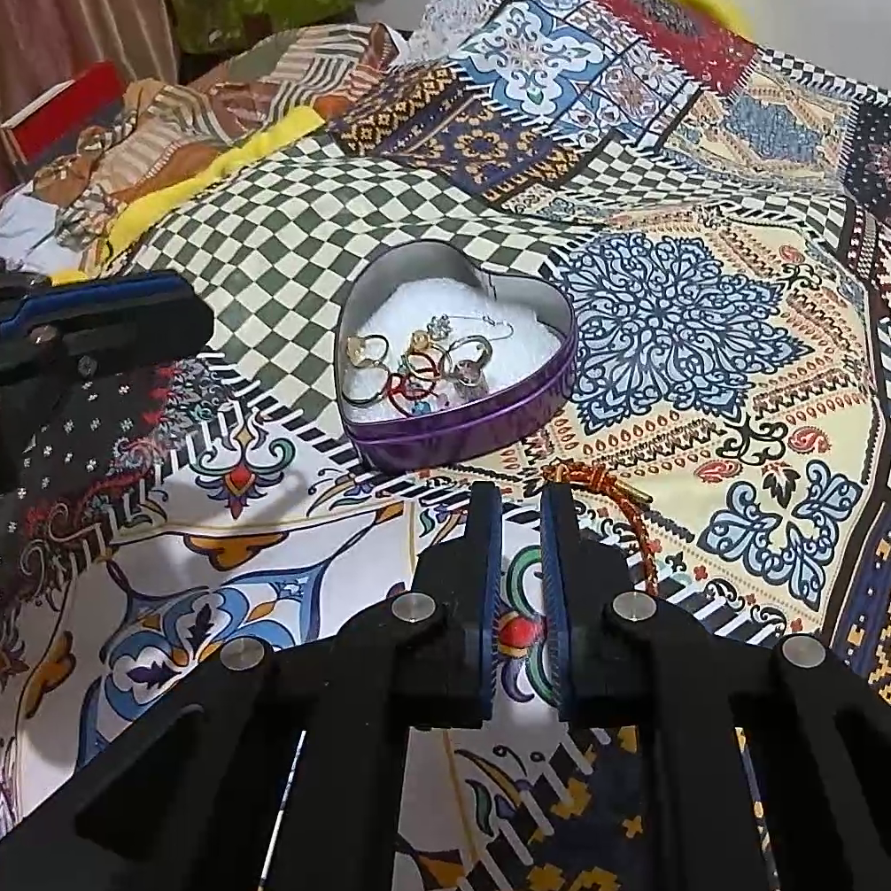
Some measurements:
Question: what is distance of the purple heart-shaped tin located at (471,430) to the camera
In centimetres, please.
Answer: About 20.3 centimetres from the camera.

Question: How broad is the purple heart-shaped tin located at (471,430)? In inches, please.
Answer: Probably around 3.8 inches.

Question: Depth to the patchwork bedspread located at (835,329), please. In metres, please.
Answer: About 0.222 metres from the camera.

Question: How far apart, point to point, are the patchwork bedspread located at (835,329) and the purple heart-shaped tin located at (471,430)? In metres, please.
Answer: About 0.171 metres apart.

